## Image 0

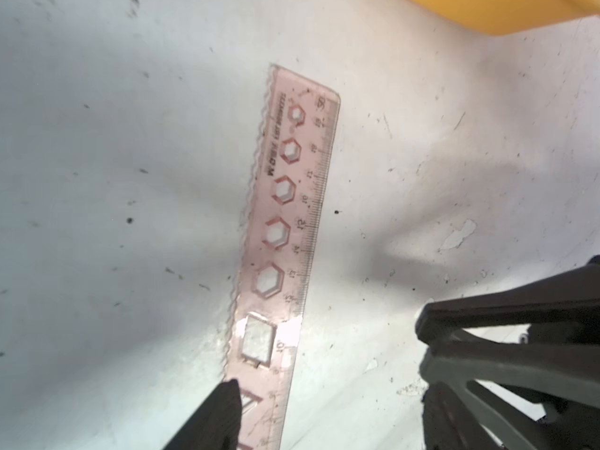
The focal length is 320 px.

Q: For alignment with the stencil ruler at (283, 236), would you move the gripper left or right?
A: Left.
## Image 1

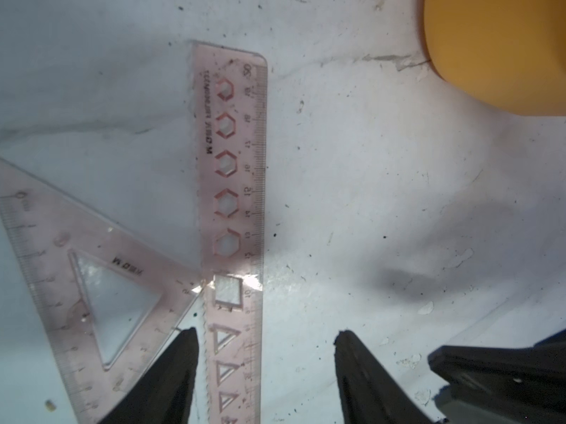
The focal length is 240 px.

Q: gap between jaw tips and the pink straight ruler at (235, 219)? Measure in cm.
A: 5.2 cm.
